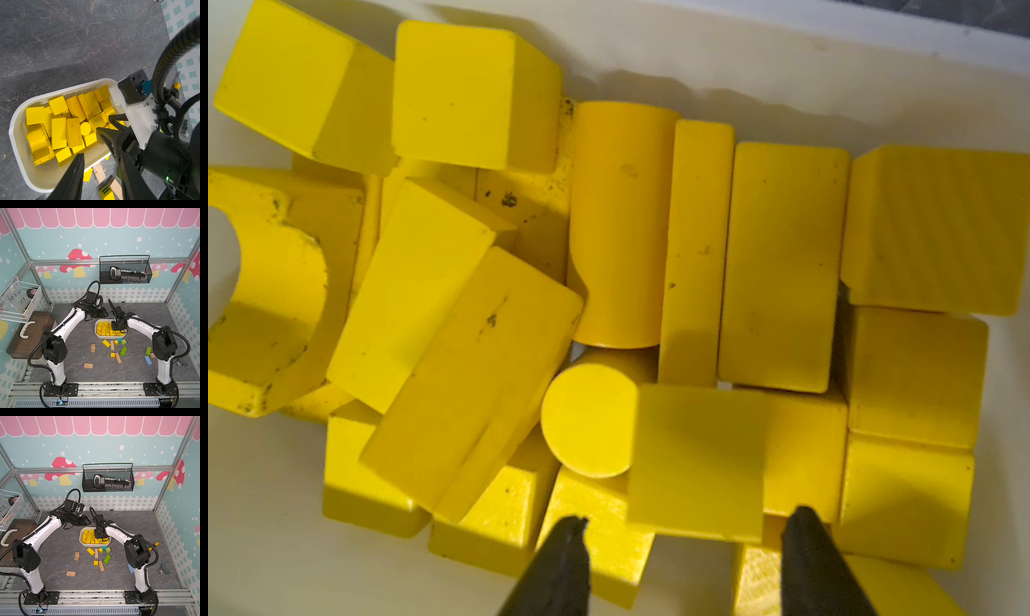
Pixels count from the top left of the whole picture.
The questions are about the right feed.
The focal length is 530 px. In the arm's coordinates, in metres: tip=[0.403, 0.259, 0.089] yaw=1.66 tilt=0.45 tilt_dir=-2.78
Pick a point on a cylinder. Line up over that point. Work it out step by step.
Cylinder: at (622, 226)
Going straight down, the gripper lands at: (698, 481)
Error right in the picture ≈ -0.022 m
Error up in the picture ≈ 0.056 m
Picture right, in the arm's axes = (cos(yaw), sin(yaw)) = (cos(1.66), sin(1.66)) = (-0.089, 0.996)
Picture up, in the arm's axes = (-sin(yaw), cos(yaw)) = (-0.996, -0.089)
Move = error right · picture right + error up · picture up = -0.022 · (-0.089, 0.996) + 0.056 · (-0.996, -0.089) = (-0.054, -0.027) m
New position = tip + move = (0.403, 0.259) + (-0.054, -0.027) = (0.349, 0.232) m
Length of the move = √((-0.054)² + (-0.027)²) = 0.060 m
Lined up before moving (within 0.02 m)? 0.060 ≥ 0.02, so no
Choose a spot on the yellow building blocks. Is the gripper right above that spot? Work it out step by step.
Yellow building blocks: at (783, 265)
Going straight down, the gripper lands at: (698, 481)
Error right in the picture ≈ 0.020 m
Error up in the picture ≈ 0.047 m
Picture right, in the arm's axes = (cos(yaw), sin(yaw)) = (cos(1.66), sin(1.66)) = (-0.089, 0.996)
Picture up, in the arm's axes = (-sin(yaw), cos(yaw)) = (-0.996, -0.089)
Move = error right · picture right + error up · picture up = 0.020 · (-0.089, 0.996) + 0.047 · (-0.996, -0.089) = (-0.049, 0.016) m
New position = tip + move = (0.403, 0.259) + (-0.049, 0.016) = (0.354, 0.275) m
Length of the move = √((-0.049)² + 0.016²) = 0.052 m
Lined up (within 0.02 m)? 0.052 ≥ 0.02, so no
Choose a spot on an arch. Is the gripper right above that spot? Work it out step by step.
Arch: at (280, 290)
Going straight down, the gripper lands at: (698, 481)
Error right in the picture ≈ -0.122 m
Error up in the picture ≈ 0.038 m
Picture right, in the arm's axes = (cos(yaw), sin(yaw)) = (cos(1.66), sin(1.66)) = (-0.089, 0.996)
Picture up, in the arm's axes = (-sin(yaw), cos(yaw)) = (-0.996, -0.089)
Move = error right · picture right + error up · picture up = -0.122 · (-0.089, 0.996) + 0.038 · (-0.996, -0.089) = (-0.027, -0.125) m
New position = tip + move = (0.403, 0.259) + (-0.027, -0.125) = (0.376, 0.134) m
Length of the move = √((-0.027)² + (-0.125)²) = 0.128 m
Lined up (within 0.02 m)? 0.128 ≥ 0.02, so no
